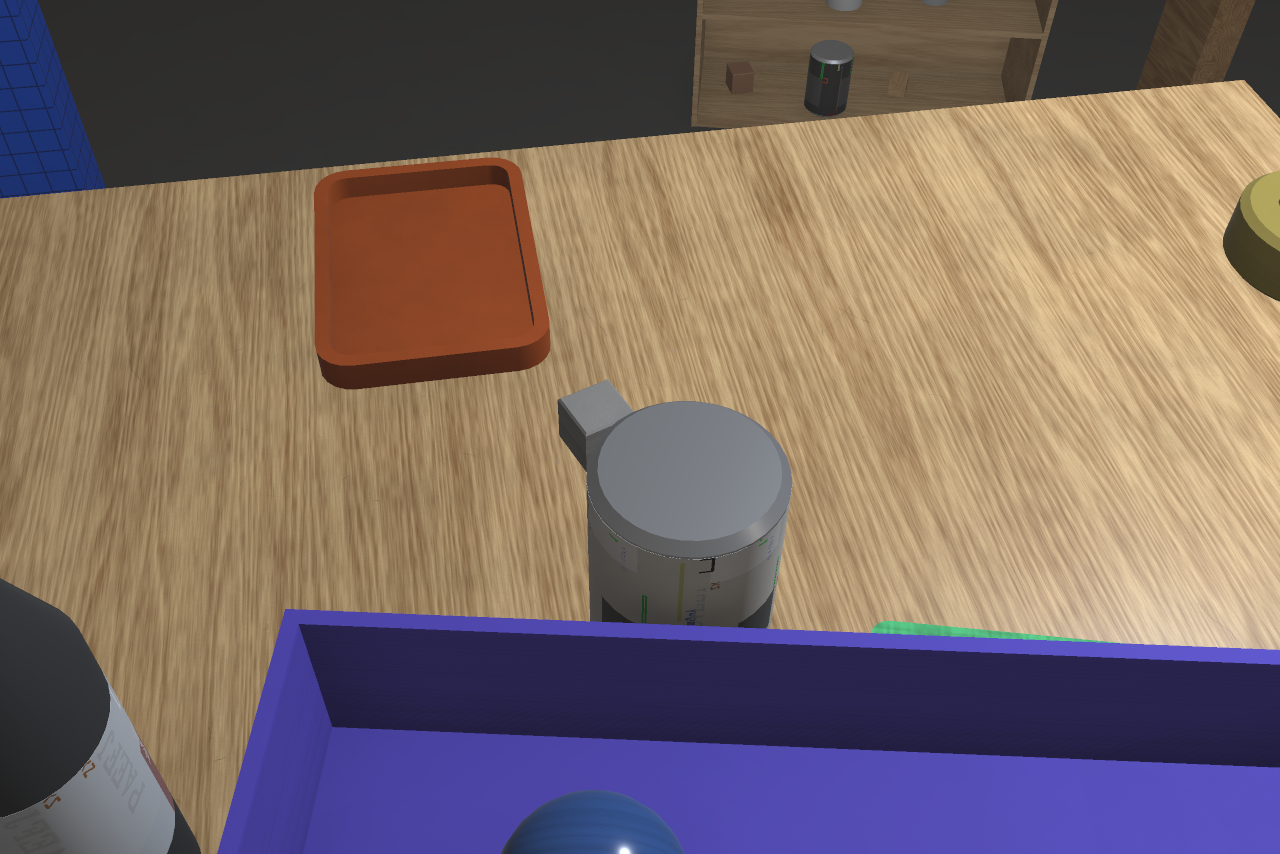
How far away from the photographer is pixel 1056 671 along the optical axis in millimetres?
446

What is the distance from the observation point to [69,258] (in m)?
0.69

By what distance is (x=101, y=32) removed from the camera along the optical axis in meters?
2.36

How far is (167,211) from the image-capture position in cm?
72.3

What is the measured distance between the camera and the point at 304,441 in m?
0.60

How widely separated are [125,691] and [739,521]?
26.5 cm

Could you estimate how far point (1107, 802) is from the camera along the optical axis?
18.85 inches

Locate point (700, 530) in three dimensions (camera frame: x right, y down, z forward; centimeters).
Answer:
(2.1, 3.5, 43.1)

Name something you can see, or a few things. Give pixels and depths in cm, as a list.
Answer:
- can (686, 518): 43.4 cm
- tray (426, 274): 68.4 cm

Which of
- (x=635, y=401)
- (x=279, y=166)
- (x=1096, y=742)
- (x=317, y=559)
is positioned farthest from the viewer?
(x=279, y=166)

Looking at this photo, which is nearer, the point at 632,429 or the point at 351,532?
the point at 632,429

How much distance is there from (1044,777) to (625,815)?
0.18 meters

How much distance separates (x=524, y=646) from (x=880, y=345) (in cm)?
29.1

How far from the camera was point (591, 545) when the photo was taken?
466mm

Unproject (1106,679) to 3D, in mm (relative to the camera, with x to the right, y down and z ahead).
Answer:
(166, 90, 449)

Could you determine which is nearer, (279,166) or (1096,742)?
(1096,742)

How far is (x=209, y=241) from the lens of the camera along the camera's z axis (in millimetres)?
705

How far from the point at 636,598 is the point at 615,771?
0.08 metres
